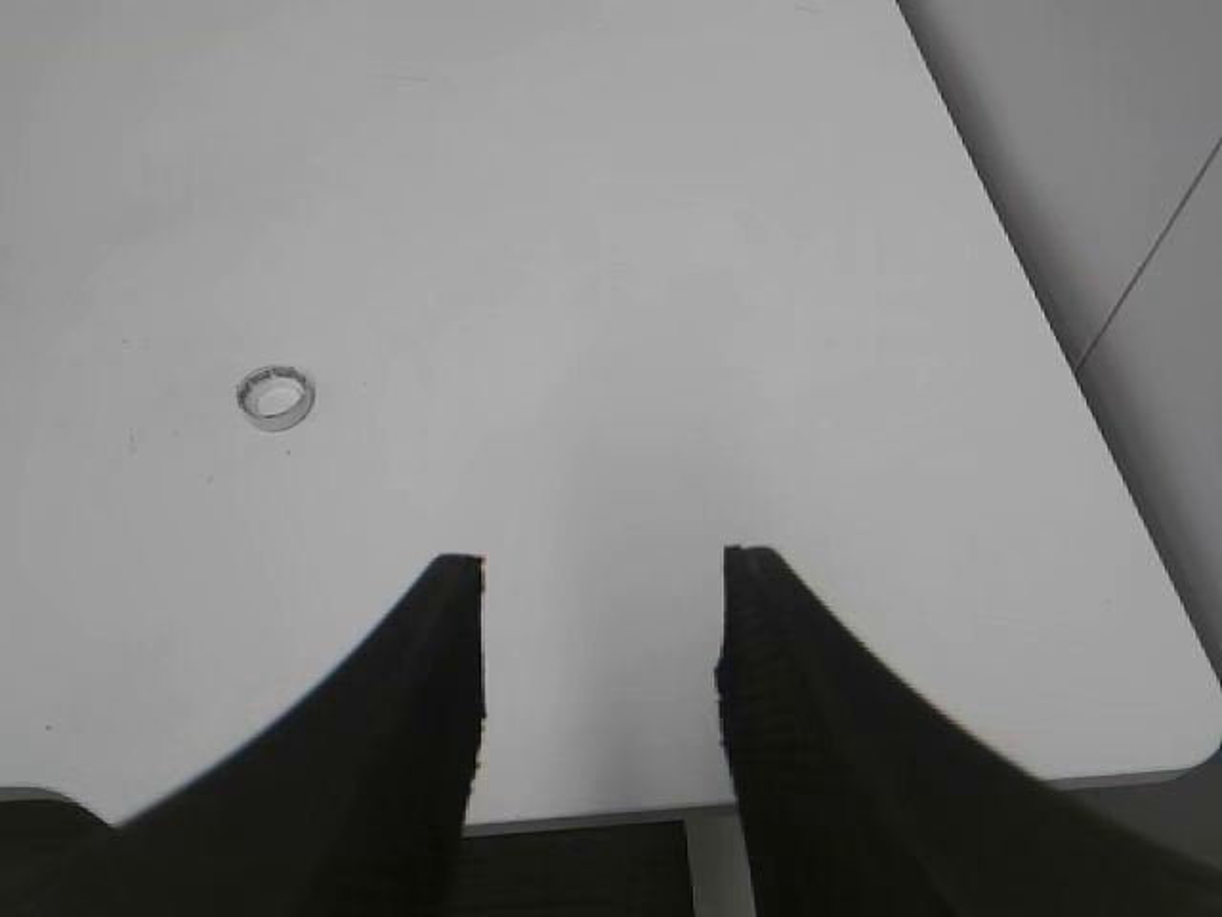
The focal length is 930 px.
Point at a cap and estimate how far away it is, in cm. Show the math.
Pixel: (277, 400)
Edge pixels: (237, 398), (314, 398)
Apparent span = 314 − 237 = 77 px
True span ≈ 3.4 cm
Depth = focal length × true span / apparent span = 930 × 3.4 / 77 = 41.1 cm
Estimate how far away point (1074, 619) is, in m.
0.37
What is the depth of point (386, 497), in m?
0.40
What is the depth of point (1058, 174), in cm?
48.4
